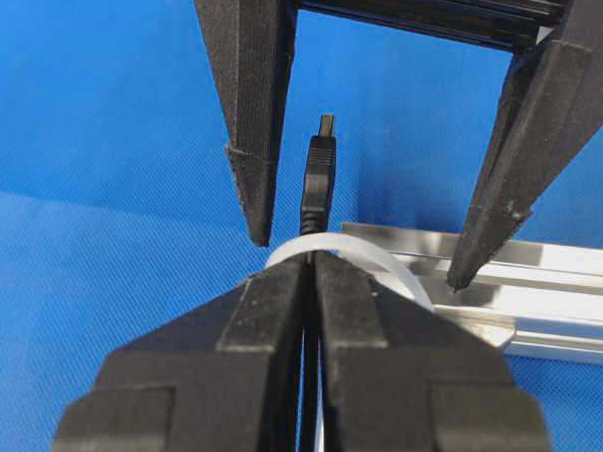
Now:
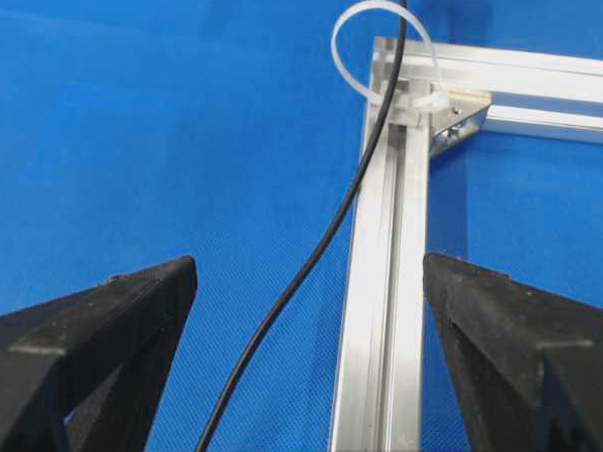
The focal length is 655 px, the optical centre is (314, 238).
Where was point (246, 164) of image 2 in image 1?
hidden
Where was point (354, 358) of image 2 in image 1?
out of view
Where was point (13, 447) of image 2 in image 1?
on the gripper
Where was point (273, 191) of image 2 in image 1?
out of view
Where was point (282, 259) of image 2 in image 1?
out of view
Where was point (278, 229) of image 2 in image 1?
out of view
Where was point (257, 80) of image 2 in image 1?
[163, 270]
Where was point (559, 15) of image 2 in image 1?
[596, 147]
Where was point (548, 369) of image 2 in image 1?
on the gripper
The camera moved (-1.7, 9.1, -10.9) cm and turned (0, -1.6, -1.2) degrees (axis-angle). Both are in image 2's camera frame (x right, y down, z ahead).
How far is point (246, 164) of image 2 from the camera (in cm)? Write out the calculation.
In image 1: hidden, so can't triangulate
Depth: about 30.5 cm
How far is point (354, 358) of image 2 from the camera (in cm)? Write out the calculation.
In image 1: out of view, so can't triangulate
Depth: about 22.7 cm
